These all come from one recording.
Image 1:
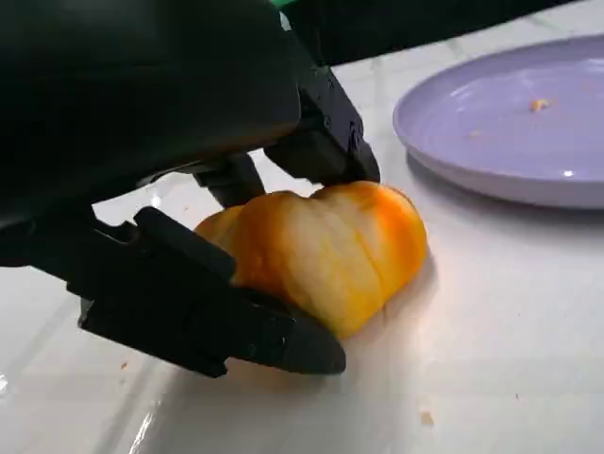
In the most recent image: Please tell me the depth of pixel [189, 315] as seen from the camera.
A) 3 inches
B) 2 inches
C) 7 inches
A) 3 inches
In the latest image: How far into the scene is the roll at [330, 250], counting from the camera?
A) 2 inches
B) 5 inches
B) 5 inches
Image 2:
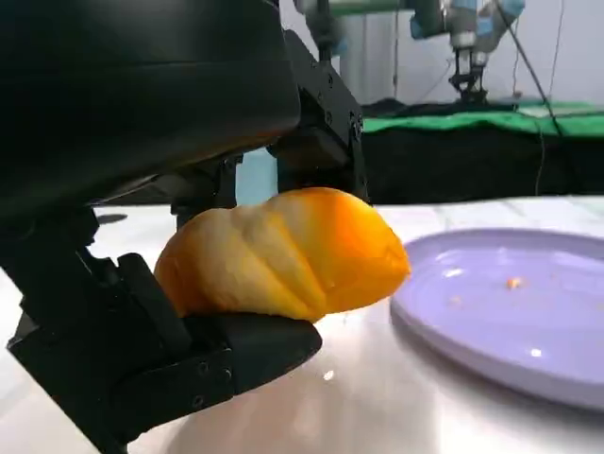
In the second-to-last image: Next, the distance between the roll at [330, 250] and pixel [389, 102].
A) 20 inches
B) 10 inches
B) 10 inches
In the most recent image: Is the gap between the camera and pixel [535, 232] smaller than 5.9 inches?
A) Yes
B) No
B) No
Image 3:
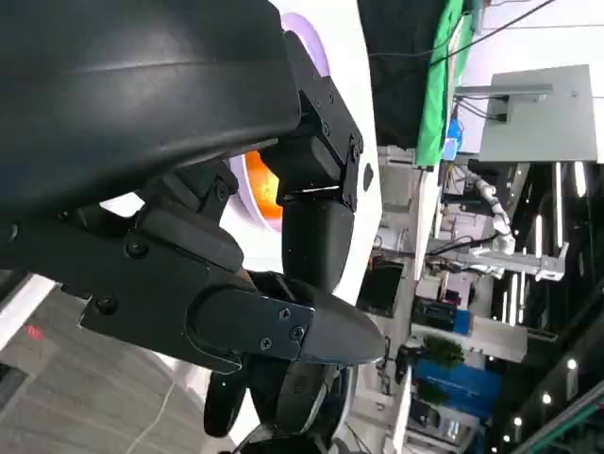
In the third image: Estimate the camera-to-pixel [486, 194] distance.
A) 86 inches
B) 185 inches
A) 86 inches
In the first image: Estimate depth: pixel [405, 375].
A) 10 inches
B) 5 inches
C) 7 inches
B) 5 inches
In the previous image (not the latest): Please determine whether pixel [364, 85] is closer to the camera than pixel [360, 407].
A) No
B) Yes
A) No
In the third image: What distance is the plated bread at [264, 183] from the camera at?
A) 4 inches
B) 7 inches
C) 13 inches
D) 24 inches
C) 13 inches
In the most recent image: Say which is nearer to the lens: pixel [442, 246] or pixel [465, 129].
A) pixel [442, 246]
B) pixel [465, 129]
B) pixel [465, 129]
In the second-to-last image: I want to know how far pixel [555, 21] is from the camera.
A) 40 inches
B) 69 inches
B) 69 inches
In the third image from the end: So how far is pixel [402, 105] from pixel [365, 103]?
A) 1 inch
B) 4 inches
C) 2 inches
B) 4 inches
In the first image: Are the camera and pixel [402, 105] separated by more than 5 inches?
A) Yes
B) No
A) Yes
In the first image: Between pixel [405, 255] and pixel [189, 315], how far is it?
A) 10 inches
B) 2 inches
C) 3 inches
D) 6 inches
C) 3 inches
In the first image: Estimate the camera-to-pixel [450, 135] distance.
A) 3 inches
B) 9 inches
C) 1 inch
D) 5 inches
B) 9 inches
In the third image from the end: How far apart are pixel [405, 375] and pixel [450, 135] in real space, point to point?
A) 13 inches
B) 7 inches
B) 7 inches
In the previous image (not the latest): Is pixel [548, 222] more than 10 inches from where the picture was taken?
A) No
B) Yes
B) Yes
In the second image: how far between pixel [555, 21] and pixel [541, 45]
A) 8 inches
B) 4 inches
B) 4 inches
